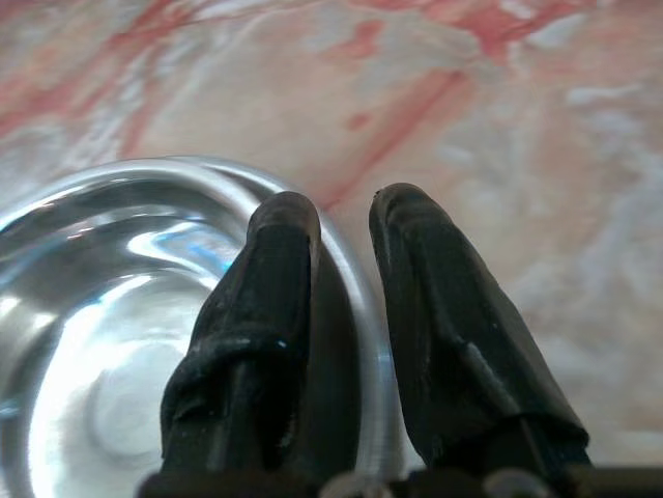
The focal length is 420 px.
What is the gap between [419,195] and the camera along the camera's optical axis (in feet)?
0.30

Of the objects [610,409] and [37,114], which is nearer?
[610,409]

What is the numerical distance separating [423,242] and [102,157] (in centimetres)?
20.8

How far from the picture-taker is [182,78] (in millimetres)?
257

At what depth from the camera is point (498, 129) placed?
17.3 centimetres

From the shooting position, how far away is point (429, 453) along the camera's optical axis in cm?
6.7

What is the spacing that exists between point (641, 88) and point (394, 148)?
97 mm

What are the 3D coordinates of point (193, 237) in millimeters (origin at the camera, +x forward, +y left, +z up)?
(155, 51, 3)

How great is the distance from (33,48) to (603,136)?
0.42 metres

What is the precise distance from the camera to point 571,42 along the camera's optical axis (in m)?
0.19

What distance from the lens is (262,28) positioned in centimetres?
26.9

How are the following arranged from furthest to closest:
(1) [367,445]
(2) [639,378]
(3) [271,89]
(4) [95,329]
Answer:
1. (3) [271,89]
2. (4) [95,329]
3. (2) [639,378]
4. (1) [367,445]

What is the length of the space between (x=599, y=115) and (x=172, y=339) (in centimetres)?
18.0

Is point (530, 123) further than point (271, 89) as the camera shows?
No

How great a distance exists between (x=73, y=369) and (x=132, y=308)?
0.03 metres

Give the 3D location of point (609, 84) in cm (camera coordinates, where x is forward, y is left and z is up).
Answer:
(16.8, -11.2, 6.4)

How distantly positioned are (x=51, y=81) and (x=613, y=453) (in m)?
0.39

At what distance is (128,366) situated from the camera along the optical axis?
0.15 m

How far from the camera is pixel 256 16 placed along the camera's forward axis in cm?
28.5

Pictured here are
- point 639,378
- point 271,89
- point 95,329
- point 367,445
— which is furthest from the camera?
point 271,89

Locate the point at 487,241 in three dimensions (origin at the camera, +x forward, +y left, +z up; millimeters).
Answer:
(149, -55, 1)

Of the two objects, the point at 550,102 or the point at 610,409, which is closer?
the point at 610,409

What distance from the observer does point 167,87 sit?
255 mm
